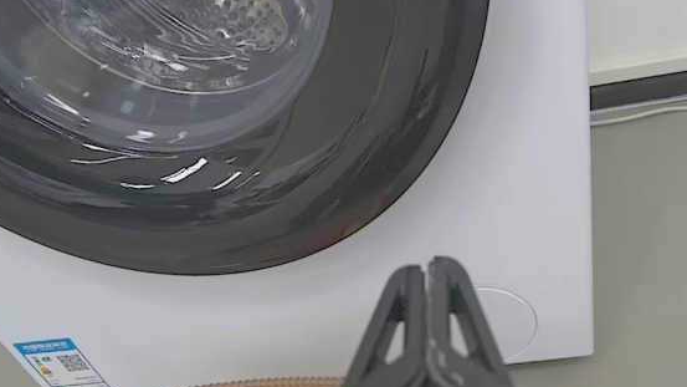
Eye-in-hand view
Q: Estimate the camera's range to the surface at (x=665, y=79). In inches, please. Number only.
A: 41.5
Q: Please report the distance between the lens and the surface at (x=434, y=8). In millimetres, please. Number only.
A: 413
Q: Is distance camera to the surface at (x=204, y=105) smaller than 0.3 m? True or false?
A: False.
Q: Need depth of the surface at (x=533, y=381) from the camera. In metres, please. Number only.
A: 0.654
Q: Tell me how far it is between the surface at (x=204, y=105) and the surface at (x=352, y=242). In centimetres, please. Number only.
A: 18.5
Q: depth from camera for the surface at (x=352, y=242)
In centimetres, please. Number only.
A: 59.2
